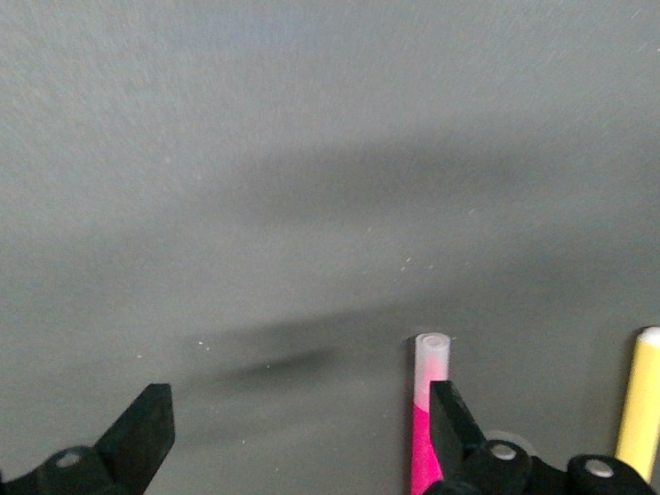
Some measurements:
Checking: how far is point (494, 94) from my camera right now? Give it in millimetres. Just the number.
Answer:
181
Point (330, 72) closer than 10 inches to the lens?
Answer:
Yes
